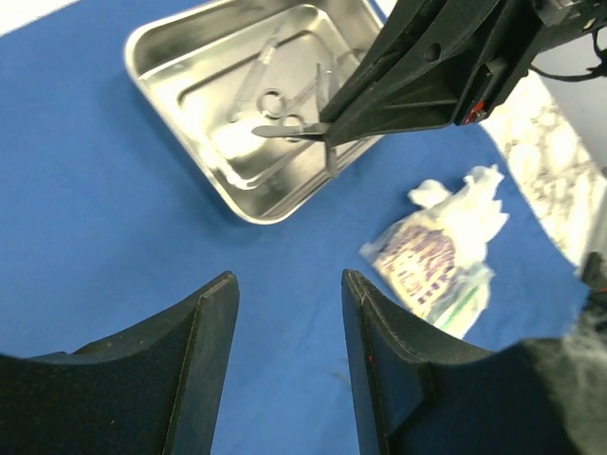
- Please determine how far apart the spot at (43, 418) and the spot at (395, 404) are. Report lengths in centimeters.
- 5.1 centimeters.
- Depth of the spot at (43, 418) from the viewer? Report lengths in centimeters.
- 4.3 centimeters.
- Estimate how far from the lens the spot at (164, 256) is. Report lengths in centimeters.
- 26.5 centimeters.
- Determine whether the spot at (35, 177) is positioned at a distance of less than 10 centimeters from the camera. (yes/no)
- No.
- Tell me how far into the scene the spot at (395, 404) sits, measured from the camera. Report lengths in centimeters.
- 6.4 centimeters.
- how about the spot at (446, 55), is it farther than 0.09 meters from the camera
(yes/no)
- Yes.
